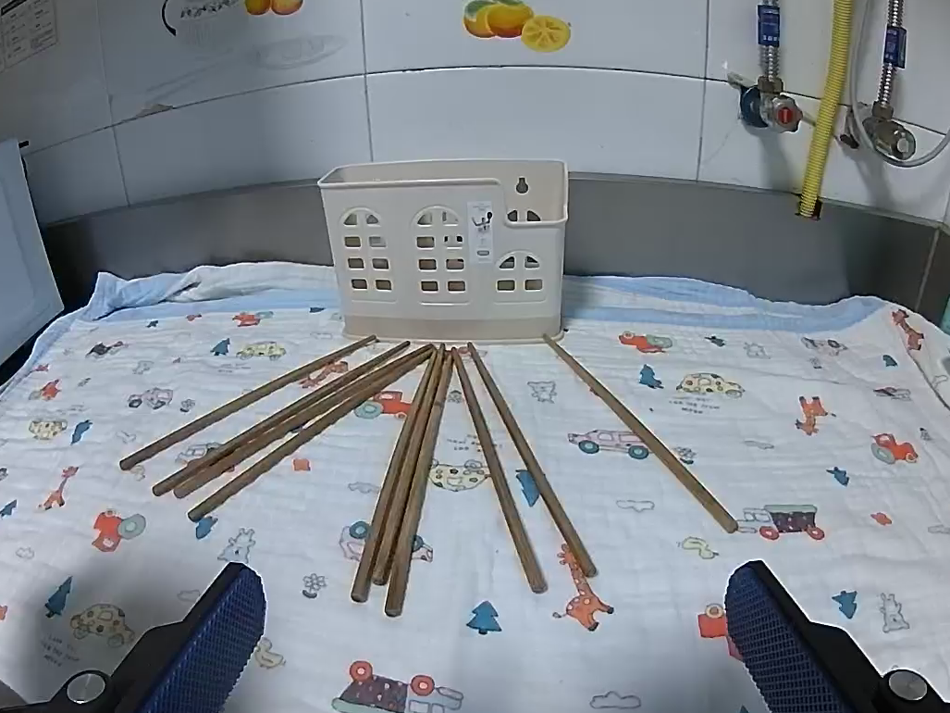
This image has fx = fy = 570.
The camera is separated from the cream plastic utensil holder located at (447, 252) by 0.43 metres.
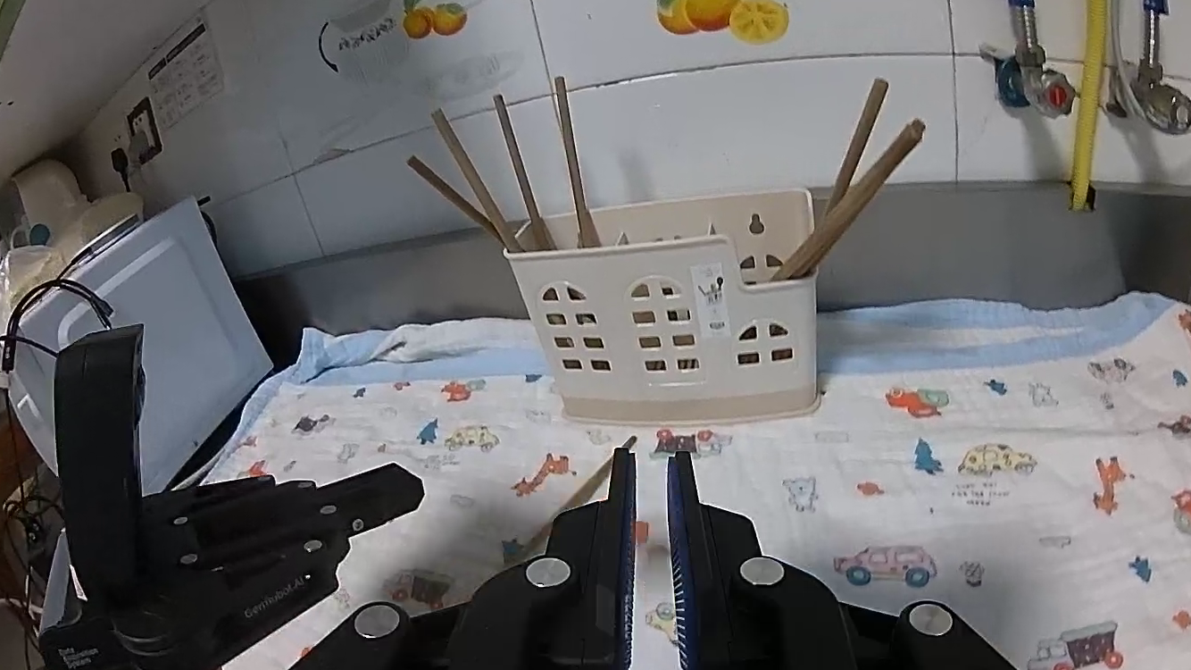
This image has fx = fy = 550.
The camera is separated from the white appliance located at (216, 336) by 0.49 metres.
